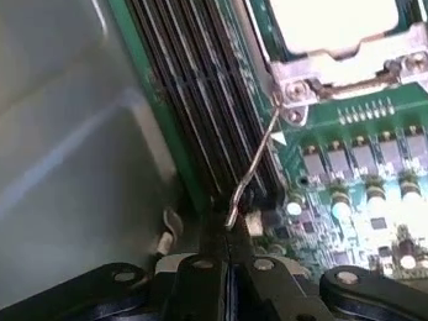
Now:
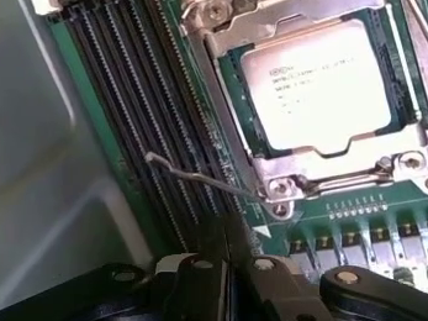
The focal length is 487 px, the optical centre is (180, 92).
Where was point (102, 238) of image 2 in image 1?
[131, 142]
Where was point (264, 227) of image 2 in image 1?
[280, 134]
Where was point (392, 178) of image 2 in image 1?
[400, 80]
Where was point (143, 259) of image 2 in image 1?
[167, 169]
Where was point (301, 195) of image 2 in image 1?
[315, 99]
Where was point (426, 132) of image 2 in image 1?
out of view
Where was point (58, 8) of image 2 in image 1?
out of view
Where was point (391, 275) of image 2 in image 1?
[397, 177]
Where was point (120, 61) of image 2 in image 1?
out of view
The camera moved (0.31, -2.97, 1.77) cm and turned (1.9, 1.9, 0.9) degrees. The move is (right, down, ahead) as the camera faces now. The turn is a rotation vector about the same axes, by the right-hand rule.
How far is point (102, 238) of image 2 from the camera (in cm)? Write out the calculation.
Match in image 1: (131, 142)
Lens distortion: small
Without the rotation = (131, 142) rotated by (-1.9, -1.9, -0.9) degrees = (115, 160)
Shift in y = 160 − 238 = -78 px
Pixels from centre = 160 − 92 = 68 px
Depth = (focal length × move down − pixels from centre × move ahead) ÷ shift = (487 × (-2.97) − 68 × 1.77) ÷ (-78) = (-1446.39 − 120.36) ÷ (-78) = -1566.75 ÷ (-78) = 20.1 cm
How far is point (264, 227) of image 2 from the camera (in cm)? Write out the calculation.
Match in image 1: (280, 134)
Lens distortion: small
Without the rotation = (280, 134) rotated by (-1.9, -1.9, -0.9) degrees = (264, 149)
Shift in y = 149 − 227 = -78 px
Pixels from centre = 149 − 92 = 57 px
Depth = (focal length × move down − pixels from centre × move ahead) ÷ shift = (487 × (-2.97) − 57 × 1.77) ÷ (-78) = (-1446.39 − 100.89) ÷ (-78) = -1547.28 ÷ (-78) = 19.8 cm
